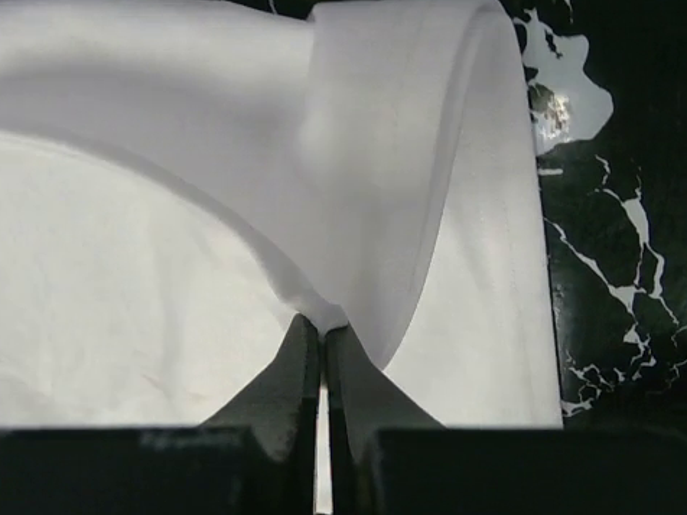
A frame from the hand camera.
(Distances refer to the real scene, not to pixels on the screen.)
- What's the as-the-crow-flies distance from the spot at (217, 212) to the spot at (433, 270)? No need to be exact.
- About 0.08 metres apart.
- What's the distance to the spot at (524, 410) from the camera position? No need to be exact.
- It's about 0.24 metres away.
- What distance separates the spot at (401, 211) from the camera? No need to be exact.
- Estimated at 0.18 metres.
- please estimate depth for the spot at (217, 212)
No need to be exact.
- Depth: 0.21 metres.
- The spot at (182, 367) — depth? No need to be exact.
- Maybe 0.30 metres.
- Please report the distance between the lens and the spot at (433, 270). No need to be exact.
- It's roughly 0.20 metres from the lens.
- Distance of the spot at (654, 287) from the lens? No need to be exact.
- I'd say 0.18 metres.
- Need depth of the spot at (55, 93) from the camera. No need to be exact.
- The spot at (55, 93) sits about 0.20 metres away.
